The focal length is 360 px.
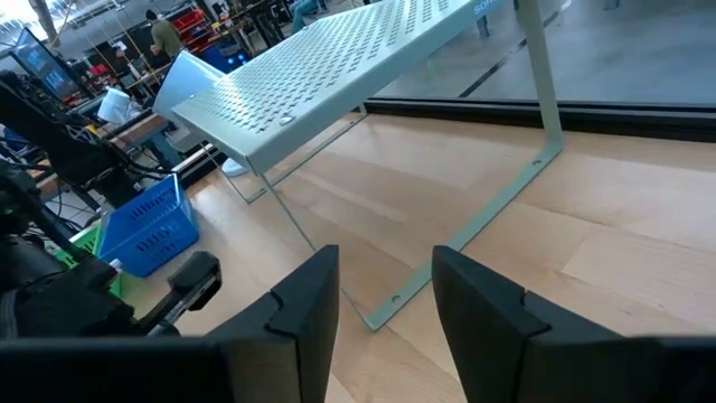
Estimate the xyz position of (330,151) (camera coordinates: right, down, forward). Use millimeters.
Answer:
(-37, -68, 521)

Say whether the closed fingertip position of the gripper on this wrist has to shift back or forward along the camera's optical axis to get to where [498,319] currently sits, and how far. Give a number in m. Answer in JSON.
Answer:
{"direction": "back", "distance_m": 0.041}

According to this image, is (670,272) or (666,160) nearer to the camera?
(670,272)

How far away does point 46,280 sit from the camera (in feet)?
0.77

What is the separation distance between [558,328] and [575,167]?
0.28 metres

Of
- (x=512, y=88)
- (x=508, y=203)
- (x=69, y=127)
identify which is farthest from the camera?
(x=512, y=88)

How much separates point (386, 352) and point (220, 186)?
454 millimetres

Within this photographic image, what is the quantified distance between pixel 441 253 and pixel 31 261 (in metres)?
0.29

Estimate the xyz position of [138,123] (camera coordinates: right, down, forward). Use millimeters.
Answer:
(-1012, -349, 1671)

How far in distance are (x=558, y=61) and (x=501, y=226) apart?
7.720 feet

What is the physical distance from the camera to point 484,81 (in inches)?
90.16

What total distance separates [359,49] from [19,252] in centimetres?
27.1

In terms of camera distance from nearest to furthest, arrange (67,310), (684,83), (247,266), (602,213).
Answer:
1. (67,310)
2. (602,213)
3. (247,266)
4. (684,83)

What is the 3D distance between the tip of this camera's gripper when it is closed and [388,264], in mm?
193

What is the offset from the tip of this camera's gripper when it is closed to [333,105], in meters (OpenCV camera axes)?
(-0.022, -0.067, 0.079)

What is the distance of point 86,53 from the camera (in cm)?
404.9

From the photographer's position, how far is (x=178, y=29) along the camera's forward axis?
4574 millimetres

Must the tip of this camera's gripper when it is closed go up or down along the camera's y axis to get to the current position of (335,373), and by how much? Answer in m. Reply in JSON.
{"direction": "down", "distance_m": 0.097}

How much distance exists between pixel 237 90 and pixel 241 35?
5.21m

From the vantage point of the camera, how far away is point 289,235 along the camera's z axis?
1.301 ft

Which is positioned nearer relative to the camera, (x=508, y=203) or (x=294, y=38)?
(x=508, y=203)

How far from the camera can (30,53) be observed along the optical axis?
2.66 meters

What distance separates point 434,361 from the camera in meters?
0.22

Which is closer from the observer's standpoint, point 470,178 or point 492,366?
point 492,366

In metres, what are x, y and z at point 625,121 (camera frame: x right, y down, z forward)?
(0.218, -0.063, 0.292)

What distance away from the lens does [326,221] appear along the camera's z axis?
389mm

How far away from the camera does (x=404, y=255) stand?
299 mm
